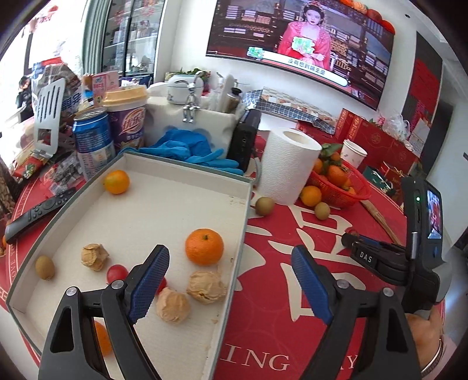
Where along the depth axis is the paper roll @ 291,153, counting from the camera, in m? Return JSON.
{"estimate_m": 0.215}
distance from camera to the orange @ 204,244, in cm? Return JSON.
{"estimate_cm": 15.5}
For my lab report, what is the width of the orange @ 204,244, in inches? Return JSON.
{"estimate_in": 1.4}
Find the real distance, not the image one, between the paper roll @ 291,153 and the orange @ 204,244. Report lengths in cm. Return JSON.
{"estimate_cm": 15.4}
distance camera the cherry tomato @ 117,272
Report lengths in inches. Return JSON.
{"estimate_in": 4.9}
